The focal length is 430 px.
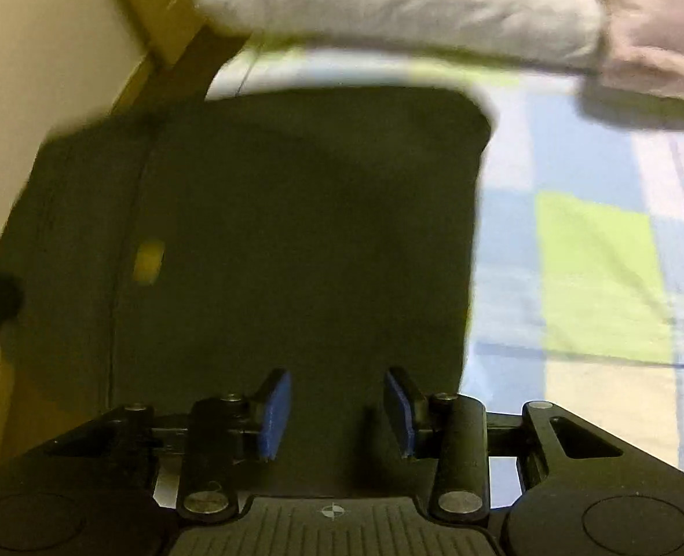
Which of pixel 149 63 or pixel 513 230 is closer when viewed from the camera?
pixel 513 230

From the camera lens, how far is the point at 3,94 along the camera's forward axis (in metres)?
0.822

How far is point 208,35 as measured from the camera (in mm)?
1423

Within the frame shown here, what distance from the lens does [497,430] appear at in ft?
0.283

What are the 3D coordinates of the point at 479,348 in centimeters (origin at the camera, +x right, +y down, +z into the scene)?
(8.8, 4.5, 26.6)

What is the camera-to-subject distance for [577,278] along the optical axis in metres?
0.283

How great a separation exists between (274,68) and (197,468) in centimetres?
44.5

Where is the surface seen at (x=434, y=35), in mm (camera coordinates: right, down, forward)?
(104, -270, 423)

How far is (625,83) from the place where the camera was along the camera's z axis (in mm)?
358

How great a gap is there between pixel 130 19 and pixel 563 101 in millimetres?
1444

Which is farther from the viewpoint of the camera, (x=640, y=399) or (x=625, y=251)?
(x=625, y=251)

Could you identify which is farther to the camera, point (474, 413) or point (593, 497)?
point (474, 413)

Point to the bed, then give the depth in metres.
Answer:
(595, 244), 0.294 metres

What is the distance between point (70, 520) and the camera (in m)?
0.047

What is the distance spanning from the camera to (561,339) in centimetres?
26.3

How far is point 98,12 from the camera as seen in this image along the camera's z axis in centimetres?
103.4

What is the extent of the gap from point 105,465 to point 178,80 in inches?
60.49

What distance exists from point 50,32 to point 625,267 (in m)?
1.415
